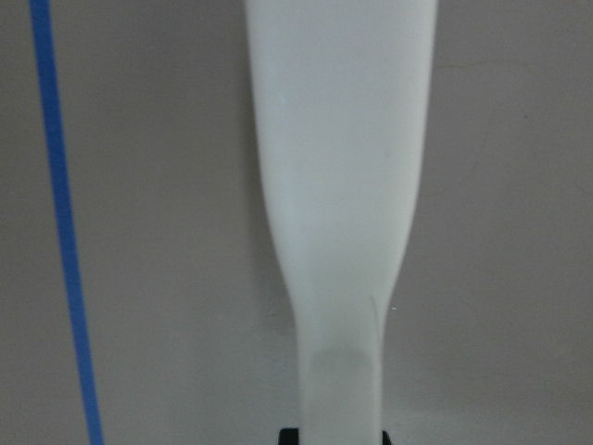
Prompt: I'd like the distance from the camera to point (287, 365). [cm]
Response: 28.5 cm

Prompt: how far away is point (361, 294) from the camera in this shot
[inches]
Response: 8.0 in

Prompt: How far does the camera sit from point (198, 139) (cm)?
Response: 23.5 cm

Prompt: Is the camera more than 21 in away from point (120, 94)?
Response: No

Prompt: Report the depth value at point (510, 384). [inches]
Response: 11.4 in

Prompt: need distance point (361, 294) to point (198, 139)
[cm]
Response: 12.1 cm

